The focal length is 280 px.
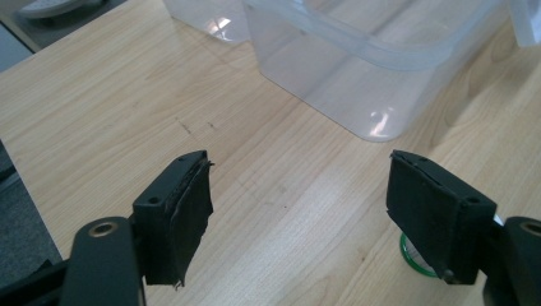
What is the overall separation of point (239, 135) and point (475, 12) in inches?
7.66

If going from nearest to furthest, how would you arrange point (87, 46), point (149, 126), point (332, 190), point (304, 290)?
point (304, 290) → point (332, 190) → point (149, 126) → point (87, 46)

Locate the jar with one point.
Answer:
[414, 259]

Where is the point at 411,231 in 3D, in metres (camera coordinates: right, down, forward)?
(0.045, 0.025, 0.089)

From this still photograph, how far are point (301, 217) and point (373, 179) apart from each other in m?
0.066

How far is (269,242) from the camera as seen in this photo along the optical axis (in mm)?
207

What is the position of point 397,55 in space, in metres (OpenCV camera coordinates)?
(0.073, -0.057, 0.160)

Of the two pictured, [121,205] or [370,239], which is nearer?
[370,239]

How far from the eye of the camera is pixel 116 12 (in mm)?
402

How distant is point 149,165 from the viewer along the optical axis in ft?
0.837

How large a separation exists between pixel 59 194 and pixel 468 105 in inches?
14.97

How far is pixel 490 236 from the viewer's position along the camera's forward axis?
0.068 meters

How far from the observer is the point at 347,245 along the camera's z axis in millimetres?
200

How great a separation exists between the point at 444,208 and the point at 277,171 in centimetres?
16.9

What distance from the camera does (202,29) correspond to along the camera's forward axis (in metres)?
0.345

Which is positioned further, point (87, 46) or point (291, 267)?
point (87, 46)

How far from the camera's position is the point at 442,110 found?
249 millimetres

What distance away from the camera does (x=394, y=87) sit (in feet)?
0.604
